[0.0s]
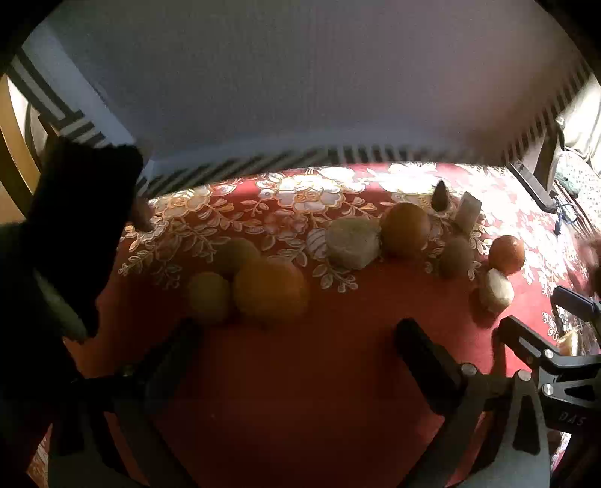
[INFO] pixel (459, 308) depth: 5 inches
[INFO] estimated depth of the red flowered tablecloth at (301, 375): 4 inches
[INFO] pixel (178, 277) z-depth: 5 inches
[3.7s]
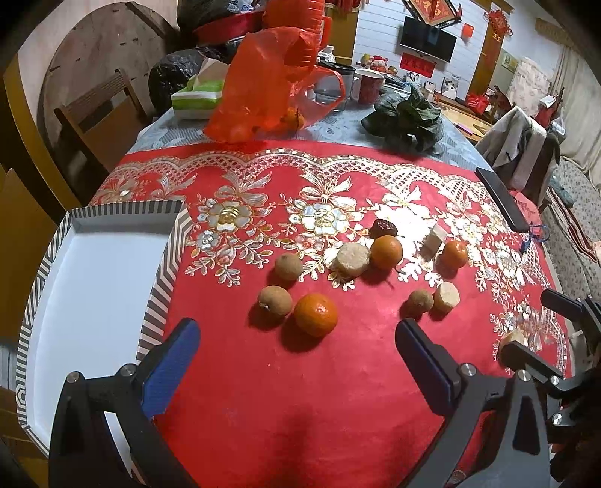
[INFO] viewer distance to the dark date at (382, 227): 9 inches
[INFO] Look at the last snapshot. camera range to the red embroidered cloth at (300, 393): 6 inches
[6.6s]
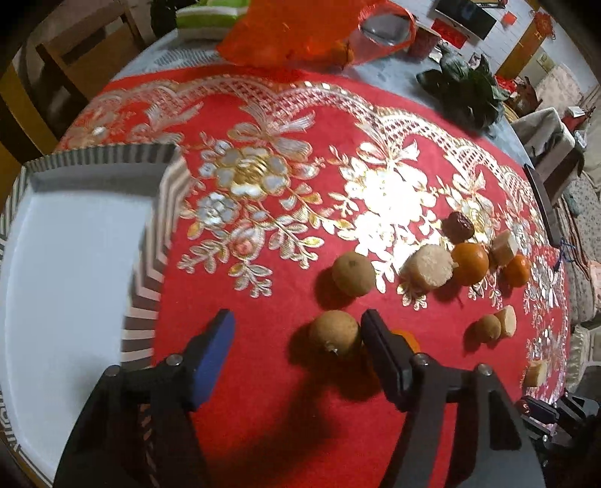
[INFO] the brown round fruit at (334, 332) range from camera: 4 inches
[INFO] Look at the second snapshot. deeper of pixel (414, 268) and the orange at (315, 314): pixel (414, 268)
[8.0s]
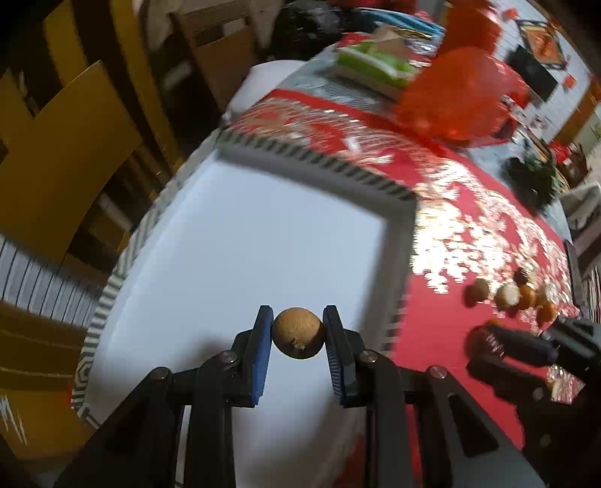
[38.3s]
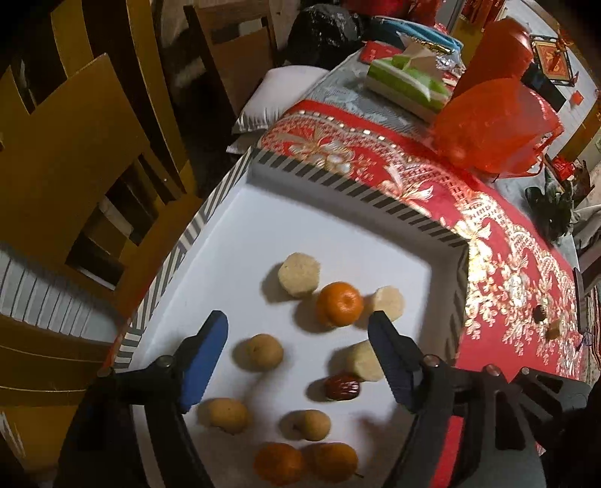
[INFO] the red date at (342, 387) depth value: 5 inches
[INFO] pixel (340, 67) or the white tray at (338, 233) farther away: pixel (340, 67)
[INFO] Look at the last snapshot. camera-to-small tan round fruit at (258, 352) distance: 5 inches
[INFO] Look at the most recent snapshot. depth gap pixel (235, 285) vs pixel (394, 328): 3 inches
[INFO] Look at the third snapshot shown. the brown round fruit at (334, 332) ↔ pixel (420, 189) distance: 6 inches
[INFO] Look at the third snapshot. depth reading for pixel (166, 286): 5 inches
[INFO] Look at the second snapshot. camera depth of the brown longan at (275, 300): 7 inches
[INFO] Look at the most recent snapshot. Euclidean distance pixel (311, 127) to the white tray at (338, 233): 6 inches
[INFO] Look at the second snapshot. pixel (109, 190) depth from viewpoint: 11 inches
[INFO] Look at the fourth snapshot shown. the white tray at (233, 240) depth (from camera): 8 inches
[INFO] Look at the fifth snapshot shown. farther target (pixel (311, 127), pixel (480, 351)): pixel (311, 127)
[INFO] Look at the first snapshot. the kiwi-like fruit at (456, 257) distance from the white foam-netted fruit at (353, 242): 3 inches
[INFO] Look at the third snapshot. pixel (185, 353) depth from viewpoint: 3 inches
